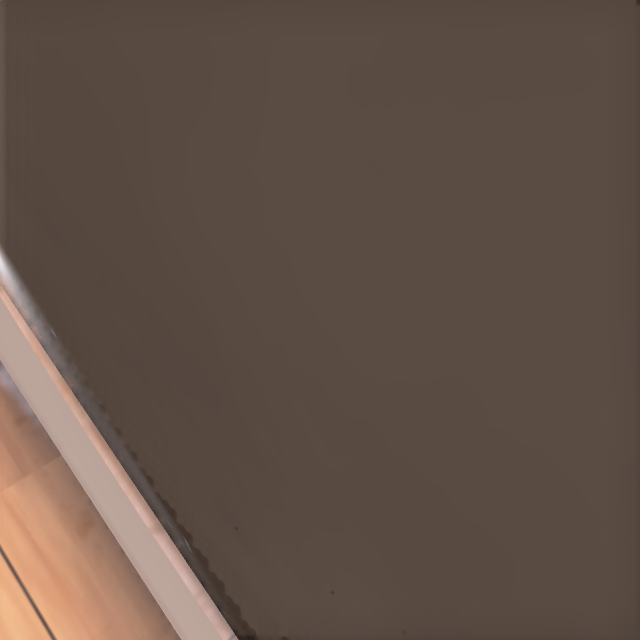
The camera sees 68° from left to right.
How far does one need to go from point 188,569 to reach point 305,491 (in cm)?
64.1

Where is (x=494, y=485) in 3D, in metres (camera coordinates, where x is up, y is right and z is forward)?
(-0.034, 0.036, 0.097)

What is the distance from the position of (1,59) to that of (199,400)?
174 mm

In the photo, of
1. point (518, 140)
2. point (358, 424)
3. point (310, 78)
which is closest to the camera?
point (518, 140)

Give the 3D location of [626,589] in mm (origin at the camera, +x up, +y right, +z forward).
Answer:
(-48, 55, 84)

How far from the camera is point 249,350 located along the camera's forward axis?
0.514 feet

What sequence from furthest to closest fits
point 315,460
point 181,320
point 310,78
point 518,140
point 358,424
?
point 181,320 > point 315,460 > point 358,424 > point 310,78 > point 518,140

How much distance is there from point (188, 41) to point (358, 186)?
53mm

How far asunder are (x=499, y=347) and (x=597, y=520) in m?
0.035

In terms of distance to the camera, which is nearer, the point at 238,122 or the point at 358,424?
the point at 238,122

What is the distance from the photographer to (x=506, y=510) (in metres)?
0.098

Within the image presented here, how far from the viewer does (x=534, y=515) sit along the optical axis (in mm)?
92

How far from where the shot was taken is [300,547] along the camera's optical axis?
8.78 inches

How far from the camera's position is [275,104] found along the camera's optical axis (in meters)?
0.091

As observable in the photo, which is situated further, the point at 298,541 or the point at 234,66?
the point at 298,541

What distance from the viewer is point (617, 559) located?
82mm

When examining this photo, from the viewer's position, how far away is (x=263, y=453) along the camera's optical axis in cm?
19.7

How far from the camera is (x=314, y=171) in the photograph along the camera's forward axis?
92 millimetres

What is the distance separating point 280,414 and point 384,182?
103 mm

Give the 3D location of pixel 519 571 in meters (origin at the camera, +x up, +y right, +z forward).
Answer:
(-0.056, 0.045, 0.105)

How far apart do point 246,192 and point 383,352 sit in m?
0.050

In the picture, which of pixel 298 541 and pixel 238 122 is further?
pixel 298 541

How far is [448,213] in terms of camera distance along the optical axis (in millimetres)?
74
